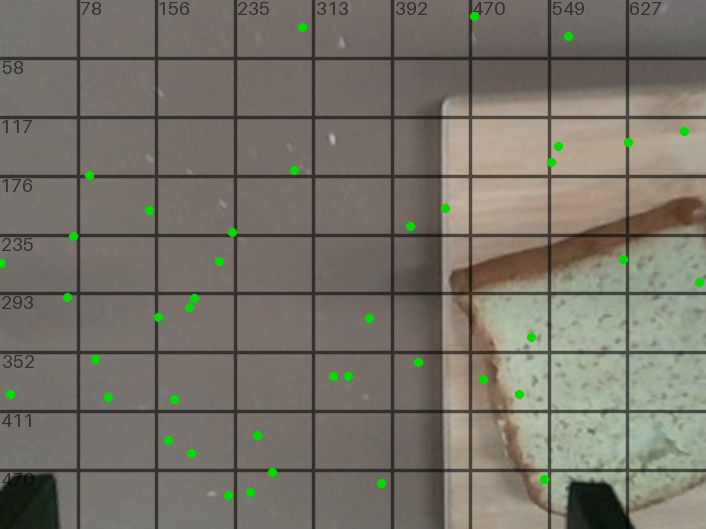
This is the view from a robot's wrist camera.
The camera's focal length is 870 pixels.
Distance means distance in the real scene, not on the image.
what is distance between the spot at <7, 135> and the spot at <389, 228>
16.7 cm
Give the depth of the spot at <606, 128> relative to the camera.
35.8 cm
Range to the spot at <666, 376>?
39.3 cm
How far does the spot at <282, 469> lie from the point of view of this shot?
43.6 cm
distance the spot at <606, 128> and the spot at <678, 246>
5.9 cm
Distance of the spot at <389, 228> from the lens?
38.6 cm
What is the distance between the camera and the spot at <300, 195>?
37.7 cm
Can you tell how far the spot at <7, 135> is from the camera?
35.9 cm
